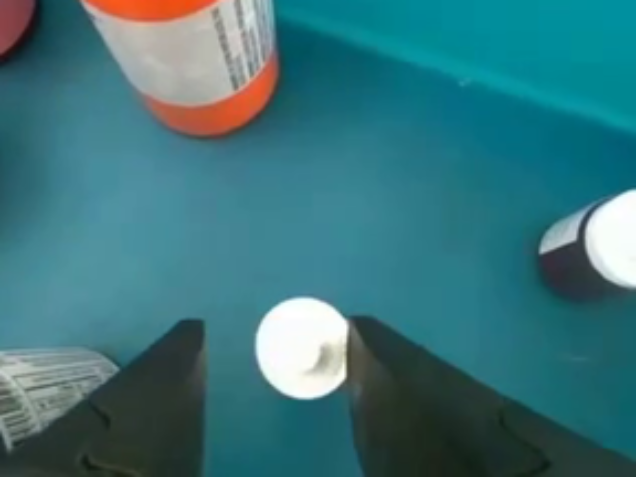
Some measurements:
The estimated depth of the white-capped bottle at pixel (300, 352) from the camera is 0.115m.
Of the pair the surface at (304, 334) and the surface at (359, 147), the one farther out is the surface at (359, 147).
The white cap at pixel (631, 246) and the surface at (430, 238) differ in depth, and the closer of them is the white cap at pixel (631, 246).
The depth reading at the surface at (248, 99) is 0.151m.
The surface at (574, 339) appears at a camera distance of 0.159m.
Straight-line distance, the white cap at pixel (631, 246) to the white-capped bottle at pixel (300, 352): 0.063m.
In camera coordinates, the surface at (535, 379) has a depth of 0.158m.
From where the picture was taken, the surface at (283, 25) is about 0.171m away.
